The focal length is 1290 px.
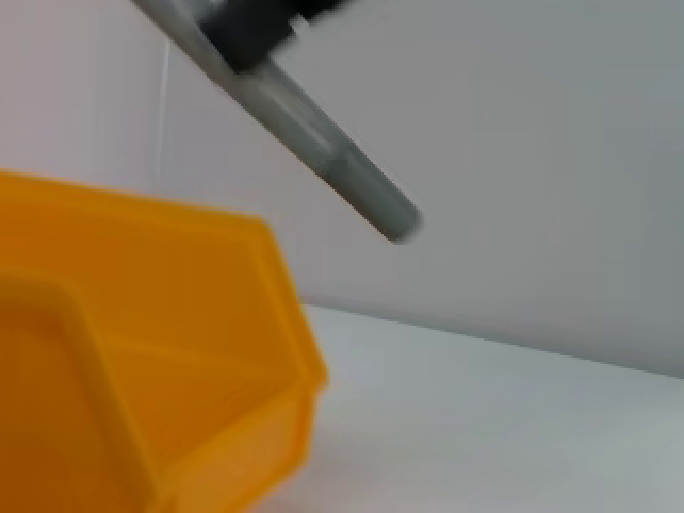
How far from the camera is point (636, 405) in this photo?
0.73 metres

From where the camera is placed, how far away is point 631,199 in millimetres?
808

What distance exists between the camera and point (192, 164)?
35.38 inches

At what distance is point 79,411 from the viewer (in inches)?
16.44

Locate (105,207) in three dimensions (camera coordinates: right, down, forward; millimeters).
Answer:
(-97, -20, 547)

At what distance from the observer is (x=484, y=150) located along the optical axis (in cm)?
83.1

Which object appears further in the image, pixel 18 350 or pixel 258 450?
pixel 258 450

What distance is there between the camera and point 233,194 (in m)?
0.89

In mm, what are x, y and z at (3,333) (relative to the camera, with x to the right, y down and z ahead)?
(-106, 24, 423)

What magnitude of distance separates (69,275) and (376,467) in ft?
0.54

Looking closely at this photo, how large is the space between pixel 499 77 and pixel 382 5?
90 millimetres

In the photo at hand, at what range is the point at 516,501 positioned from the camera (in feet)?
1.91

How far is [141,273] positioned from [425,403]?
0.21 meters

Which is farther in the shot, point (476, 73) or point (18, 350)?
point (476, 73)

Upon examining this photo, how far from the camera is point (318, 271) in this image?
881 mm

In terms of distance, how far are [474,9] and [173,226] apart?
0.35 m

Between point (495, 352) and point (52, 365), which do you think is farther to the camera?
point (495, 352)

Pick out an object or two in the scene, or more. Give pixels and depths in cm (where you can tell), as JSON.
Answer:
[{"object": "knife", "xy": [265, 96]}, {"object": "trash can", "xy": [62, 360], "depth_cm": 41.6}]
